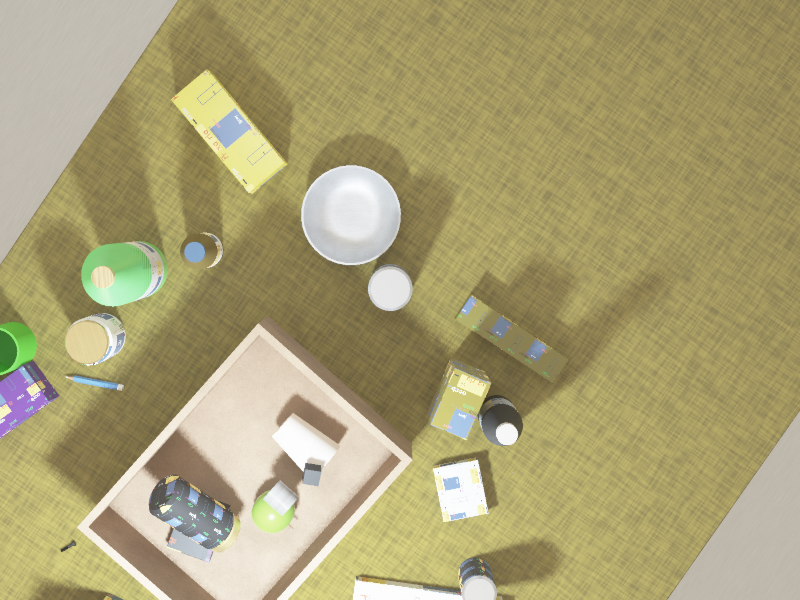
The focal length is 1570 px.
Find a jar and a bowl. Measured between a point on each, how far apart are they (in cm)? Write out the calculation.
Jar: at (94, 339), depth ≈ 230.4 cm
Bowl: at (351, 215), depth ≈ 243.1 cm
Difference in the image plane ≈ 41.9 cm
Depth difference = 243.1 - 230.4 = 12.7 cm
Distance = √(difference in the image plane² + depth difference²) = √(41.9² + 12.7²) = 43.8 cm
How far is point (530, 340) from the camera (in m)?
2.41
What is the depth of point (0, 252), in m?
3.19
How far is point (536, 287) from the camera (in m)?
2.44
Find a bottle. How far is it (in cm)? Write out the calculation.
Location: (123, 272)
Opposite edges: (121, 243), (127, 302)
Apparent size = √((127 - 121)² + (302 - 243)²) = 59 px
Physical size ≈ 8.3 cm
Depth = focal length · physical size / apparent size = 1570 · 8.3 / 59 = 220.9 cm
